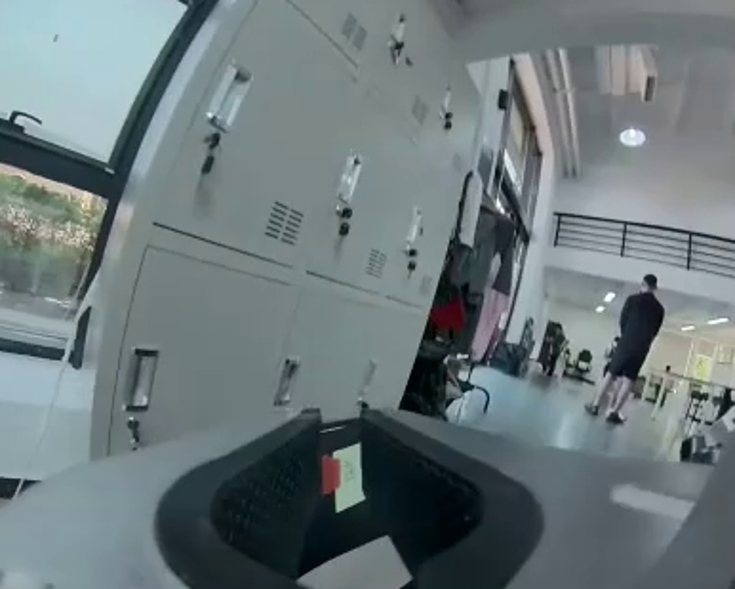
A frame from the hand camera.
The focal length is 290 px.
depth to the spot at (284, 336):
53.5 centimetres.
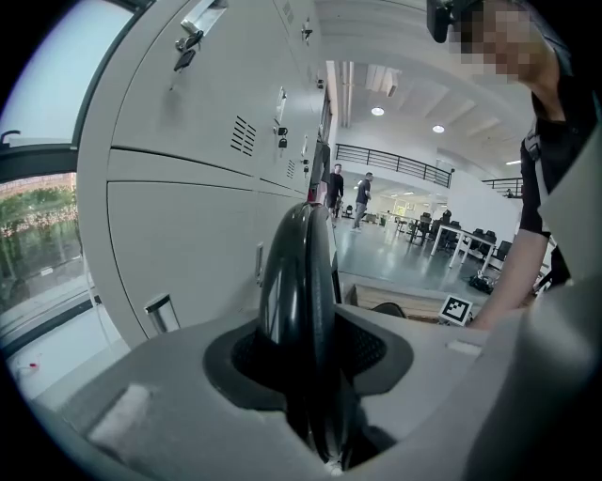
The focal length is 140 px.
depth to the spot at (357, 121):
553.9 centimetres.
